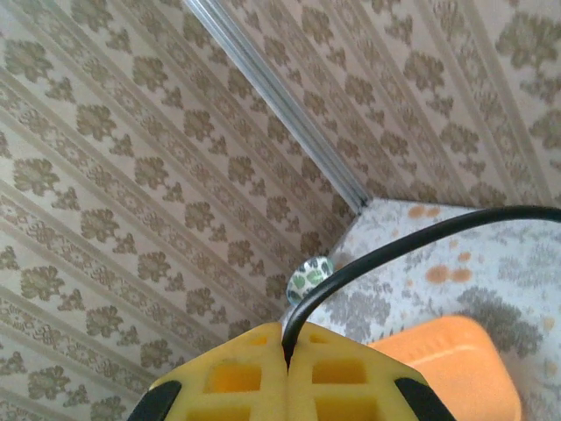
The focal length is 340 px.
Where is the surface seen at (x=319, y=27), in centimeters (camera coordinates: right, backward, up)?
(6.1, -56.9, 30.6)

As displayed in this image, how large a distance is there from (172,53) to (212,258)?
43.7 centimetres

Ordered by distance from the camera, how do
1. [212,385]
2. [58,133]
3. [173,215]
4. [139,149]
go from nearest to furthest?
[212,385] → [58,133] → [139,149] → [173,215]

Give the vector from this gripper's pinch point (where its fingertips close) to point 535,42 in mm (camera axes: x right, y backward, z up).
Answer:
(283, -288, 224)

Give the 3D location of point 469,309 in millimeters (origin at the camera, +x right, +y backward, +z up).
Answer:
(288, -524, -153)

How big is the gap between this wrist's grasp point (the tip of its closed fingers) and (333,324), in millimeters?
623

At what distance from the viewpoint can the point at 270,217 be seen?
0.831 meters

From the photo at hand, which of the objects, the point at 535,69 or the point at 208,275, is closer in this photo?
the point at 535,69

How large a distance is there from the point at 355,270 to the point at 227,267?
737 mm

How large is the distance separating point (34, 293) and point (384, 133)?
0.722 m

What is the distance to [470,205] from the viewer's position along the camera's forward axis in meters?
0.677

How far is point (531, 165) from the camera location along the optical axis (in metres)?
0.509

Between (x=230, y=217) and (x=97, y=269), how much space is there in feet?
0.946

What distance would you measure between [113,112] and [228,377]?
0.685 m

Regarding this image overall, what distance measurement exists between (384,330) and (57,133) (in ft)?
2.214

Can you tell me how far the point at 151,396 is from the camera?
2.40 inches

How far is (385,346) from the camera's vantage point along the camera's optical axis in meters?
0.507

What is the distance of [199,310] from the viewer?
770 mm

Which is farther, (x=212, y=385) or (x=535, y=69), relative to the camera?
(x=535, y=69)

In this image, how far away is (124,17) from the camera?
63.5cm

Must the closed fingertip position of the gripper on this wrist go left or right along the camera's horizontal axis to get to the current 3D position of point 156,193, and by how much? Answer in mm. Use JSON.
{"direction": "left", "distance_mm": 260}

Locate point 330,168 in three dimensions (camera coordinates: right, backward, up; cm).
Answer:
(12.1, -88.2, 10.6)

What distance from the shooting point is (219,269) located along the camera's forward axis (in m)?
0.782

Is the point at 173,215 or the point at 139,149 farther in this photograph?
the point at 173,215

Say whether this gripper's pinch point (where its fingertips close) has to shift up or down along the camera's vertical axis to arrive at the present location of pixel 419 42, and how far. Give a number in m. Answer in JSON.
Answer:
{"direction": "up", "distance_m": 0.269}

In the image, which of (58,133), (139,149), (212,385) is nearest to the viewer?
(212,385)

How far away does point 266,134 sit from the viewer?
802 millimetres
